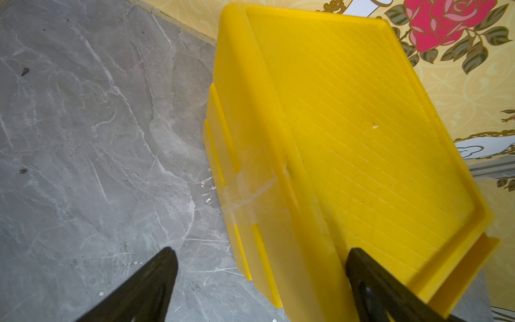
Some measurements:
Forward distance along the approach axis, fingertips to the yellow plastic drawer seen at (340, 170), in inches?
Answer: 1.4 in.
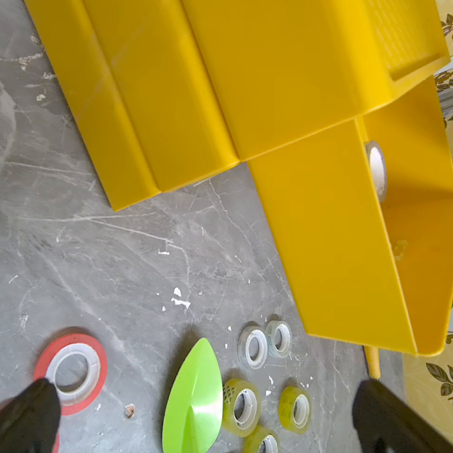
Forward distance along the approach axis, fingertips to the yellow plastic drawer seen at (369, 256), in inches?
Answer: 2.2 in.
